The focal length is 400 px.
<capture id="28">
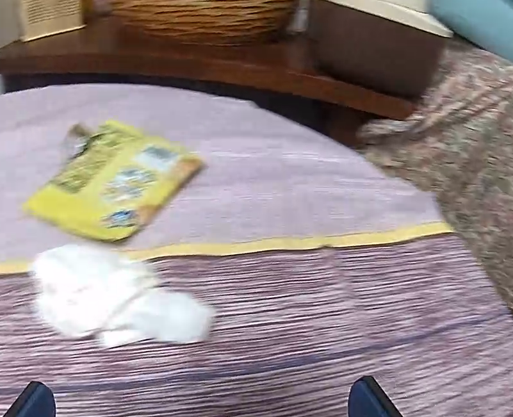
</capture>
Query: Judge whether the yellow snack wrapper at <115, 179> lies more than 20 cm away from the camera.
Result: yes
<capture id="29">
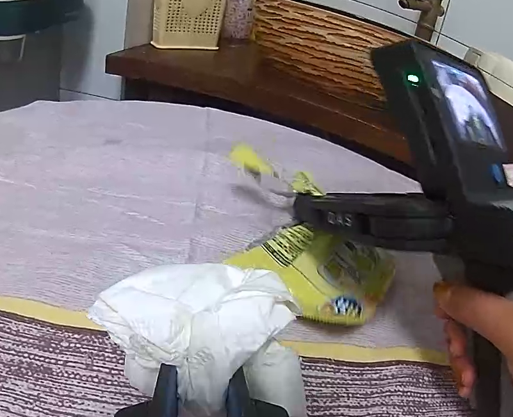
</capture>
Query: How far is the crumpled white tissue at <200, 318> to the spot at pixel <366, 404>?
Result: 12.2 cm
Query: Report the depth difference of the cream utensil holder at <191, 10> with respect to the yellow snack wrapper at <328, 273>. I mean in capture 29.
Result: Close to 44.7 cm.
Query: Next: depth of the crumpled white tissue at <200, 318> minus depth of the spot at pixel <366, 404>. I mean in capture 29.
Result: Just about -6.8 cm.
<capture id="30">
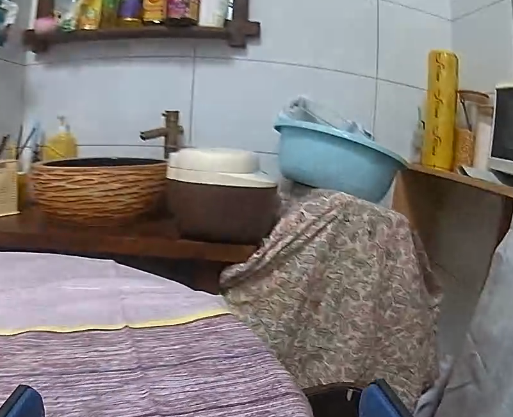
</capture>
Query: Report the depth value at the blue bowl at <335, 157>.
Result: Around 87.2 cm.
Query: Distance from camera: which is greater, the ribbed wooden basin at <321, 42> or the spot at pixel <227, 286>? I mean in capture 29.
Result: The ribbed wooden basin at <321, 42> is further.
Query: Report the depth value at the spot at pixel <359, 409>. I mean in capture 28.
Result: It's roughly 9.9 cm from the lens.
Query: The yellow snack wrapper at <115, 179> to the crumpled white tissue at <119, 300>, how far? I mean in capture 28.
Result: I get 11.9 cm.
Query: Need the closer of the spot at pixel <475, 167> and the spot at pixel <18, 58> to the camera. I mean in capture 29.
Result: The spot at pixel <475, 167> is nearer.
